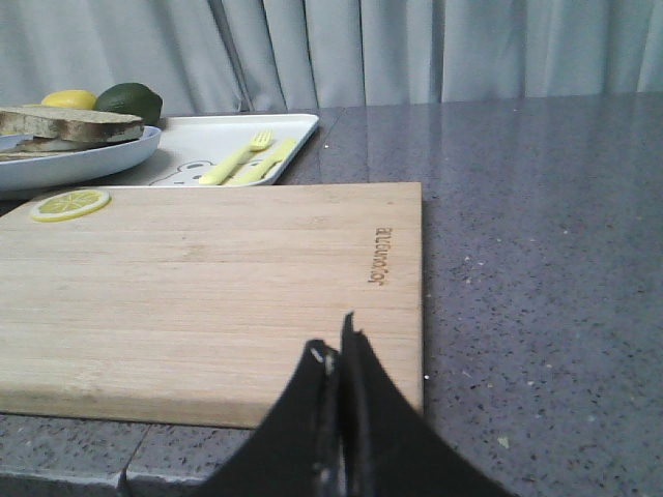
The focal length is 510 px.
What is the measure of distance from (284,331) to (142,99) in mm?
512

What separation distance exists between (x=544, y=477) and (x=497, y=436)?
2.2 centimetres

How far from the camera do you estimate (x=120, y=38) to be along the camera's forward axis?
2.495ft

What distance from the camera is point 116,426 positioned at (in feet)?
0.72

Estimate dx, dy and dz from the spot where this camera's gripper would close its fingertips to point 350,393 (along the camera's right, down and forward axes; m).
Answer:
(0.001, -0.005, -0.028)

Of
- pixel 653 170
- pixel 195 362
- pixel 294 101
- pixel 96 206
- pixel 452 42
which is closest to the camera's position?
pixel 195 362

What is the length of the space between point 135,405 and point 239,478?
0.557 feet

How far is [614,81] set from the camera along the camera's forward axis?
0.68m

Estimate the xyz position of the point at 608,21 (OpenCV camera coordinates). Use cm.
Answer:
(35.0, -26.9, 64.3)

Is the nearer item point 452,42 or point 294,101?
point 452,42

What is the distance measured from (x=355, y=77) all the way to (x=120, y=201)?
17.01 inches

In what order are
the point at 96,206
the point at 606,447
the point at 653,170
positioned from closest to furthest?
the point at 606,447 < the point at 96,206 < the point at 653,170

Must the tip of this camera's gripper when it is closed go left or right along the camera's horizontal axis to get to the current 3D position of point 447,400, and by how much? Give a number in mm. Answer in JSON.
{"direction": "right", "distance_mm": 47}

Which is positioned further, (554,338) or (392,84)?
(392,84)

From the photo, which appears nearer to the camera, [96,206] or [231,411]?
[231,411]

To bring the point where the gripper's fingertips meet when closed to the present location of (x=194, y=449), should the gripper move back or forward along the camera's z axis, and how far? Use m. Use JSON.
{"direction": "forward", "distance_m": 0.087}

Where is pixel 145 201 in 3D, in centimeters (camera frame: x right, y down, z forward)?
(-14.7, -2.8, 41.3)

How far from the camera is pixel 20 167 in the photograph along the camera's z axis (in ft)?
1.36

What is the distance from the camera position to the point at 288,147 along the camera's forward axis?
1.839 feet

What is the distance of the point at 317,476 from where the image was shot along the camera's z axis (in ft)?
0.21

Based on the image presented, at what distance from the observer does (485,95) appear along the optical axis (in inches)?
28.50

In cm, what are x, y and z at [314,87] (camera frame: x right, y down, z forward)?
(-2.1, -22.1, 75.8)

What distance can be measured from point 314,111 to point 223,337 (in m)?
0.55

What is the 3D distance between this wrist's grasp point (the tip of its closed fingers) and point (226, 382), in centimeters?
11.1

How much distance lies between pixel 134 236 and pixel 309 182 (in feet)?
0.57

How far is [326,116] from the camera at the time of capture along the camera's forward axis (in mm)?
707

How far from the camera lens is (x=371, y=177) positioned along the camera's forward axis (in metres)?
0.47
